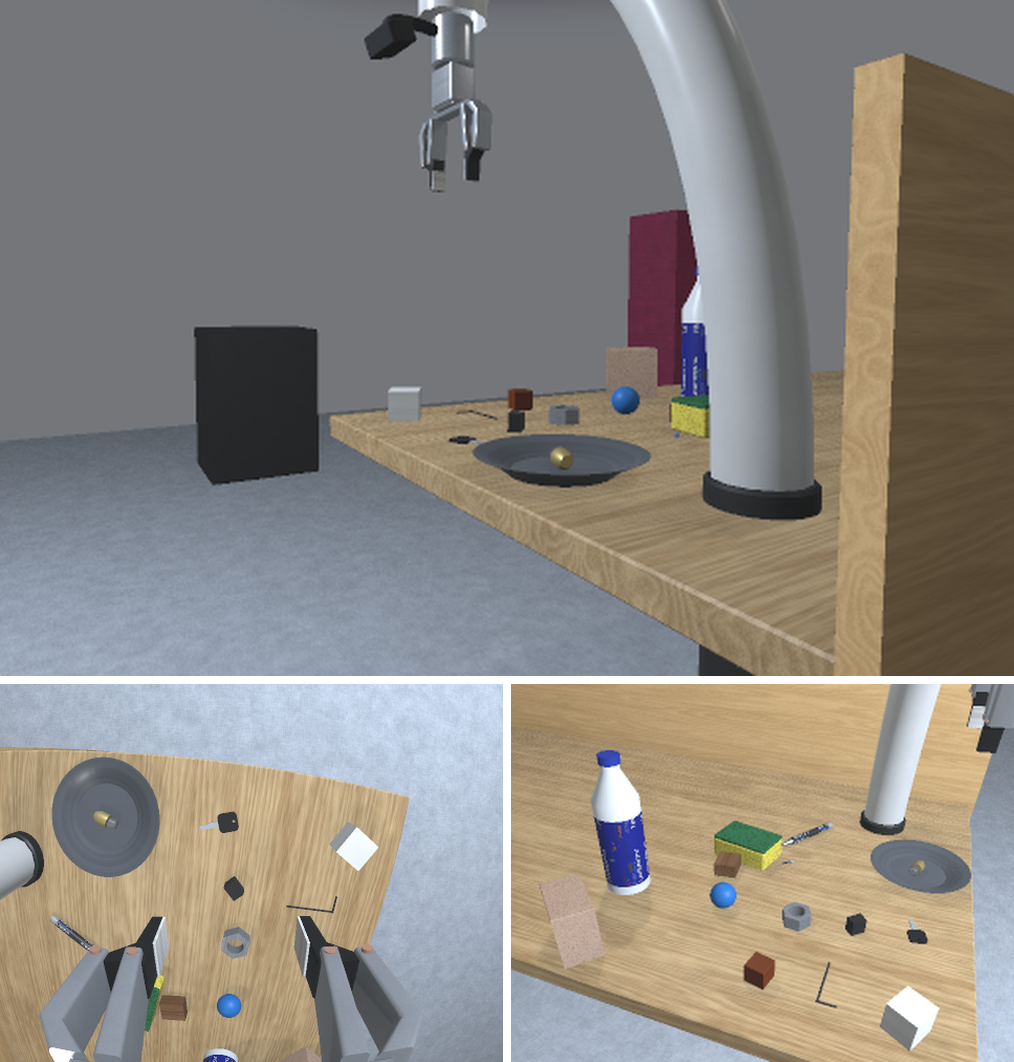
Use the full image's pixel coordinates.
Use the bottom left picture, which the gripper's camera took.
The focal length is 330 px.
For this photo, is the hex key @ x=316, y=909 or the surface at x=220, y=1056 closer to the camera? The hex key @ x=316, y=909 is in front.
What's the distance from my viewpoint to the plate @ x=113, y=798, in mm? I'd say 412 millimeters.
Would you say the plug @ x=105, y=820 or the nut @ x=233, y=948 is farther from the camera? I think the nut.
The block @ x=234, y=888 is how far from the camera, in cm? Around 43.1 centimeters.
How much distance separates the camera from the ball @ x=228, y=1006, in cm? Close to 47.9 centimeters.
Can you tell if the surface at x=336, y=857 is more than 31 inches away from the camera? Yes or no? No.
